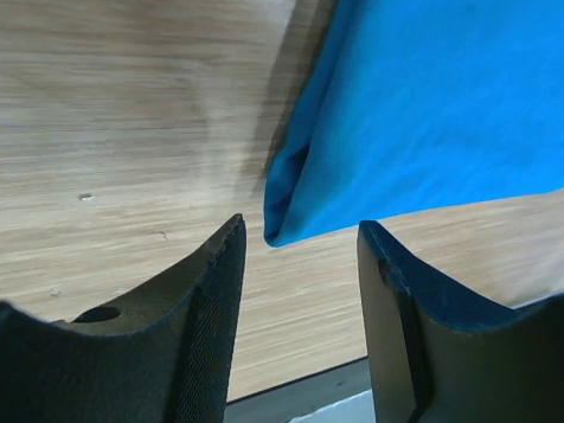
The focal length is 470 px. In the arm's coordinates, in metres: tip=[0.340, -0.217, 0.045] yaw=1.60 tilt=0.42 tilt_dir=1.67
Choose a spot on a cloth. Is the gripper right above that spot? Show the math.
Cloth: at (507, 53)
Going straight down, the gripper lands at: (279, 176)
Error right in the image ≈ 0.080 m
Error up in the image ≈ 0.034 m
Image right, in the arm's axes = (cos(yaw), sin(yaw)) = (cos(1.60), sin(1.60)) = (-0.029, 1.000)
Image up, in the arm's axes = (-sin(yaw), cos(yaw)) = (-1.000, -0.029)
Move = error right × image right + error up × image up = 0.080 × (-0.029, 1.000) + 0.034 × (-1.000, -0.029) = (-0.036, 0.079) m
New position = tip + move = (0.340, -0.217) + (-0.036, 0.079) = (0.304, -0.138) m
Length of the move = √((-0.036)² + 0.079²) = 0.087 m
Lined up (within 0.02 m)? 0.087 ≥ 0.02, so no
